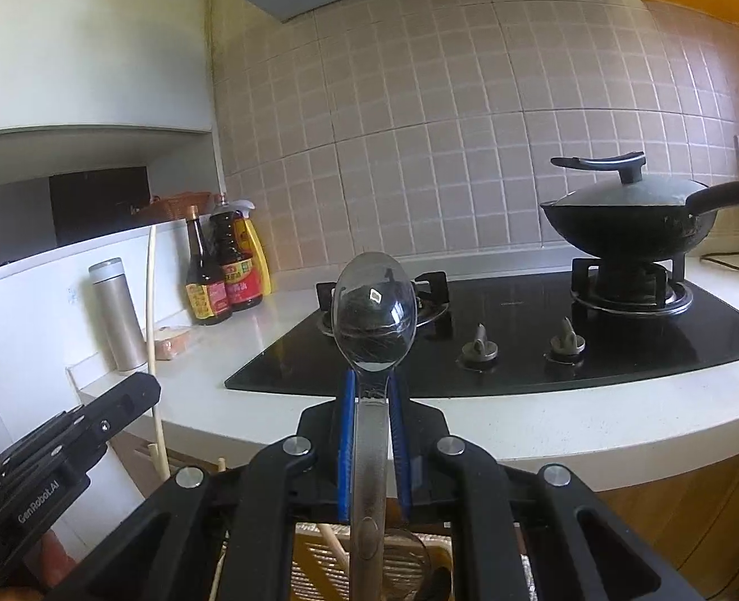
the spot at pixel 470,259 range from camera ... 0.754m
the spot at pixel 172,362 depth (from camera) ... 0.529m
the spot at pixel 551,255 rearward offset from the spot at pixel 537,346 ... 0.322m
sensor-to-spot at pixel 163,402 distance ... 0.394m
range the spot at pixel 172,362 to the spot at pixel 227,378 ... 0.188m
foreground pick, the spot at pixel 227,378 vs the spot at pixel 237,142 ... the spot at pixel 227,378
